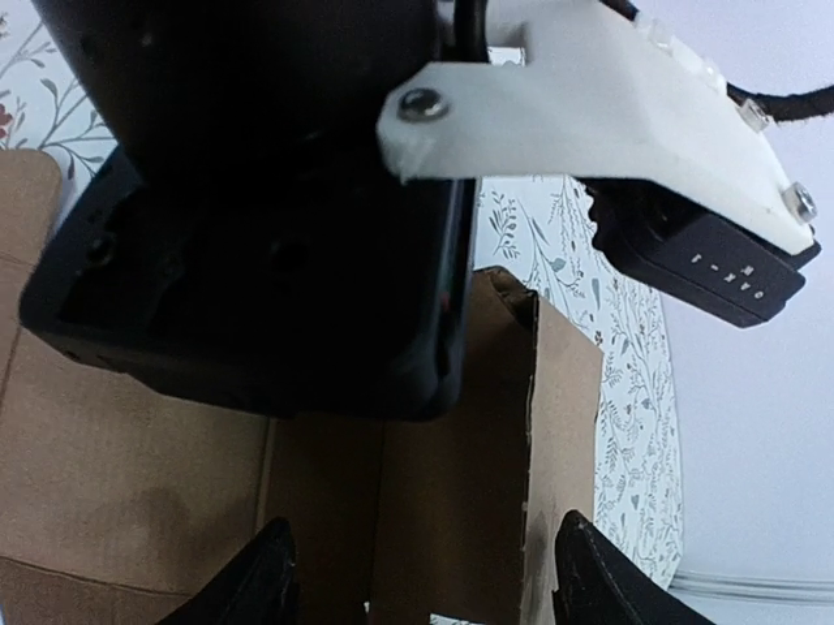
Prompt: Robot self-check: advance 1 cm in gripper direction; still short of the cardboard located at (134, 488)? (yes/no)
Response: Yes.

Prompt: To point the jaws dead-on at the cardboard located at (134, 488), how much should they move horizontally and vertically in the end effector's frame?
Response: The in-plane displacement from the gripper axis to the cardboard located at (134, 488) amounts to 105 mm to the left and 28 mm down.

